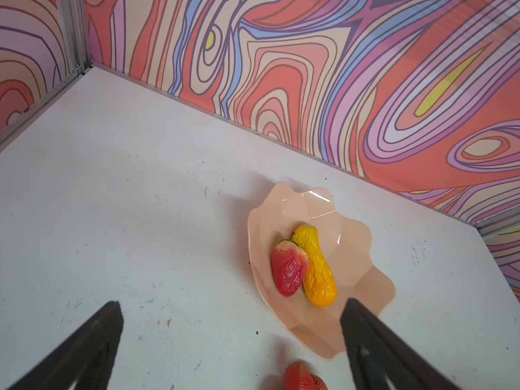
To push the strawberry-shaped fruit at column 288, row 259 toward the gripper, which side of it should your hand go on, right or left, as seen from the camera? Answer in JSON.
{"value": "right"}

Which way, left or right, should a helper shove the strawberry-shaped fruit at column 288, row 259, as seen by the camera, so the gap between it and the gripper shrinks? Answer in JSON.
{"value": "left"}

